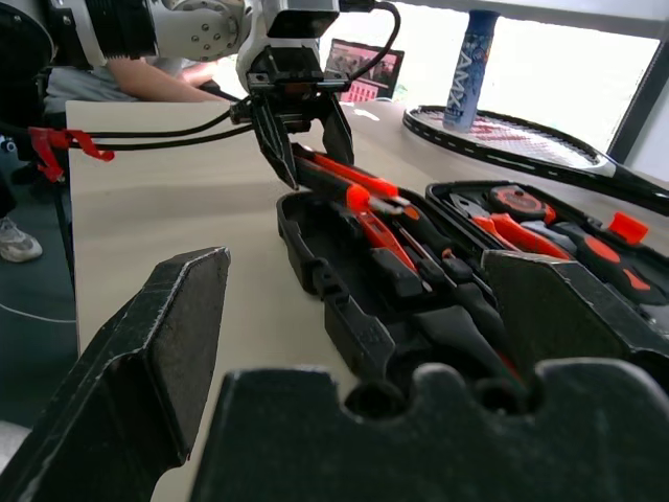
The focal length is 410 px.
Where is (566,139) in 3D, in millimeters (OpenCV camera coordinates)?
(329, -153, 575)

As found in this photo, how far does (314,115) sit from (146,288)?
0.287 meters

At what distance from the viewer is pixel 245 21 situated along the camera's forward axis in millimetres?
334

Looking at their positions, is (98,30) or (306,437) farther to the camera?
(98,30)

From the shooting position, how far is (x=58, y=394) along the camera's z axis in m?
0.056

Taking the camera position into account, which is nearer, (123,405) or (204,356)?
(123,405)

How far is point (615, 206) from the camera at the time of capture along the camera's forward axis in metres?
0.459

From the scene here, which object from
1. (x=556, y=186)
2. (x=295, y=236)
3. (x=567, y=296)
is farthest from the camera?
(x=556, y=186)

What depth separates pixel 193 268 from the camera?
78 millimetres

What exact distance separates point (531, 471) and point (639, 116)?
90.7 cm

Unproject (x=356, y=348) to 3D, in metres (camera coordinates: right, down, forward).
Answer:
(0.013, 0.050, 0.208)

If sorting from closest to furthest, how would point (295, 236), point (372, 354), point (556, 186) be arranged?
point (372, 354)
point (295, 236)
point (556, 186)

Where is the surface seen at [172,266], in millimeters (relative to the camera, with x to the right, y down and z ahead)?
(-29, 3, 77)

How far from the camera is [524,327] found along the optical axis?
8.4cm

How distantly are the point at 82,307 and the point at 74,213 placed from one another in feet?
0.361

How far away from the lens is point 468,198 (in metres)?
0.386

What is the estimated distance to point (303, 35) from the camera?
1.000 feet

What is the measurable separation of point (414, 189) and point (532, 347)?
374 millimetres

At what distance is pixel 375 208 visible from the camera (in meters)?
0.298

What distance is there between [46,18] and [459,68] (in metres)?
0.508

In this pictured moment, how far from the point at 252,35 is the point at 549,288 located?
0.995 feet

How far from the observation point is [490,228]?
31.4cm

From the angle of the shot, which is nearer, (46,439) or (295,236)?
(46,439)
